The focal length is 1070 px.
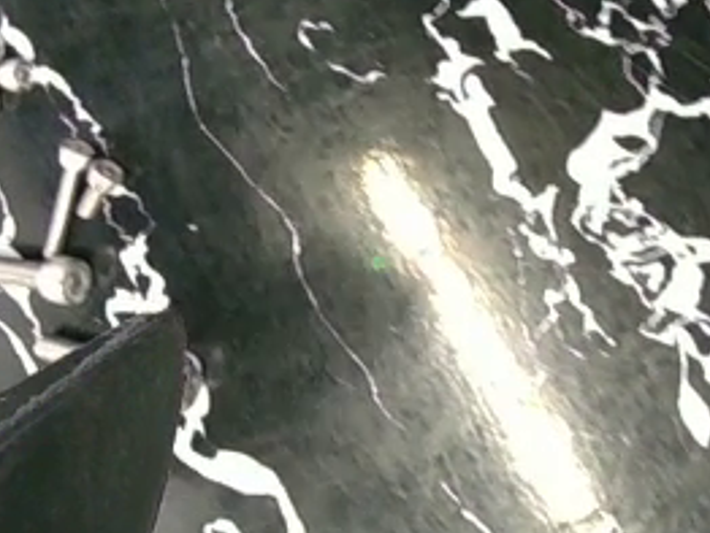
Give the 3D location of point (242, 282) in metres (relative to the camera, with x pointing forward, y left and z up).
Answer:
(0.286, 0.029, -0.004)

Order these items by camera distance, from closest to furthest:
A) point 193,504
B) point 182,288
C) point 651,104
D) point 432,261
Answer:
point 651,104 < point 432,261 < point 182,288 < point 193,504

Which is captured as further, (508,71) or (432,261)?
(432,261)

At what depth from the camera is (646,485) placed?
26.4 cm

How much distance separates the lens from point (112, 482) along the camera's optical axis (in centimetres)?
13.0

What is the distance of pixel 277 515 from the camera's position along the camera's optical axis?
30.8 cm

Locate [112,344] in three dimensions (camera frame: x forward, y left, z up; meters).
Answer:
(0.139, 0.030, -0.010)

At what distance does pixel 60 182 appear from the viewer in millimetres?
291

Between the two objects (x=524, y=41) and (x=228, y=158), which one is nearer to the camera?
(x=524, y=41)

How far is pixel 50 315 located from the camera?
31.2 centimetres

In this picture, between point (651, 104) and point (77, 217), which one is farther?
point (77, 217)

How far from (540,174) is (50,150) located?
133 millimetres

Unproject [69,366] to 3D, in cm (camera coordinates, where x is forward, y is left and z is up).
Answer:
(13.1, 3.3, -1.2)

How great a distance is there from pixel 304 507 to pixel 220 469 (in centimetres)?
2.6

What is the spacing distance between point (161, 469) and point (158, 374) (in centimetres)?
1.3

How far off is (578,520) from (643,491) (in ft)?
0.065

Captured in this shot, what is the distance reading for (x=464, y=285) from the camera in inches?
10.38

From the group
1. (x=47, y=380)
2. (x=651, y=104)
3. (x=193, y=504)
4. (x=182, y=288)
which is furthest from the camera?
(x=193, y=504)

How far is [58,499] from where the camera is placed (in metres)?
0.115

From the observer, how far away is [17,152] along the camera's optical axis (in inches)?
11.70

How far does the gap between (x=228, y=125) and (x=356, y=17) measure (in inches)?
1.77

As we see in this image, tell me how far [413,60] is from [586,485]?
0.116 metres

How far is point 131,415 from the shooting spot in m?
0.136
